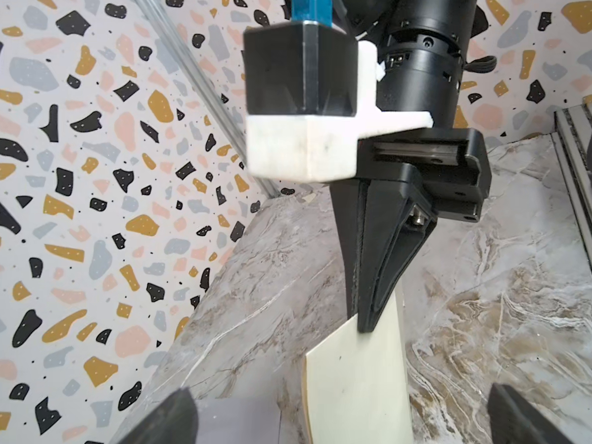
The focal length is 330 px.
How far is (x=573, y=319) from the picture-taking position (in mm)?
330

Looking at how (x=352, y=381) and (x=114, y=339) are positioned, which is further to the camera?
(x=114, y=339)

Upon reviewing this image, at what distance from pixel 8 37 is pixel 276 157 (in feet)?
2.316

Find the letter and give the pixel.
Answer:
(358,413)

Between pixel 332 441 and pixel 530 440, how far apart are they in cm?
12.1

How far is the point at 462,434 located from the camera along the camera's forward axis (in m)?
0.319

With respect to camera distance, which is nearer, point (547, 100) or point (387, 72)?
point (387, 72)

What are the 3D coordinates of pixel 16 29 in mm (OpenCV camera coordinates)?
(-441, -291, 605)

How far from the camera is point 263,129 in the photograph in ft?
0.349

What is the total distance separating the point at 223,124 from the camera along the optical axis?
903 millimetres

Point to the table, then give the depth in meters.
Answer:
(491,292), 0.406 meters

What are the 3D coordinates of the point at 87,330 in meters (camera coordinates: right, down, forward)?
(-0.346, 0.172, 0.623)

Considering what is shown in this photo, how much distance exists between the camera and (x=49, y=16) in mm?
642

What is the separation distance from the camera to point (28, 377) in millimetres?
556

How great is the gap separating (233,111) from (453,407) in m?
0.789

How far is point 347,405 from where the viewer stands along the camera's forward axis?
174 millimetres

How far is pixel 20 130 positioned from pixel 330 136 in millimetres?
664

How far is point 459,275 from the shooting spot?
17.70 inches

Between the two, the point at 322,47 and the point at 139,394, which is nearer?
the point at 322,47
